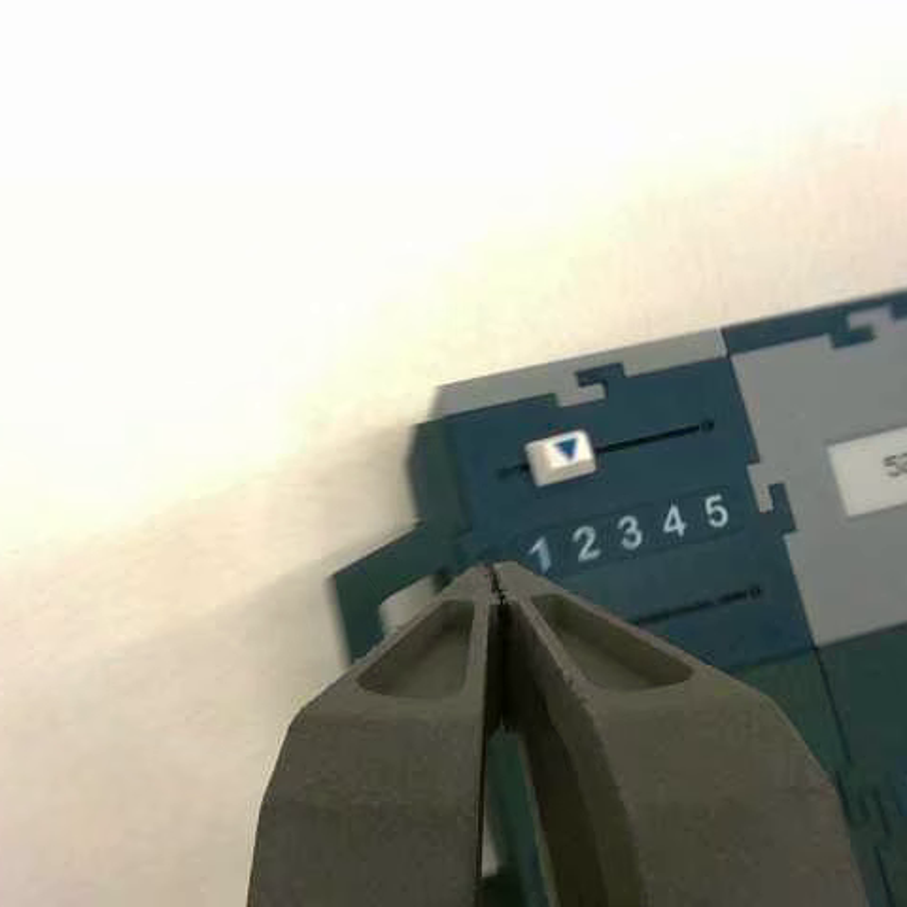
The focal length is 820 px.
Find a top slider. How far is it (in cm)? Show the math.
Pixel: (564, 456)
Edge pixels: (530, 466), (592, 449)
Apparent size = sqrt((592 - 530)**2 + (466 - 449)**2) = 64 px
Real size ~ 2.0 cm
Depth = focal length * real size / apparent size = 820 * 2.0 / 64 = 25.6 cm
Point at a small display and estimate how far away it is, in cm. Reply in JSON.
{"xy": [902, 467], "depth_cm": 27.1}
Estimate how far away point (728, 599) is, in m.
0.257
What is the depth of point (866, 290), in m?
0.375
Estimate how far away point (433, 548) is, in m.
0.253
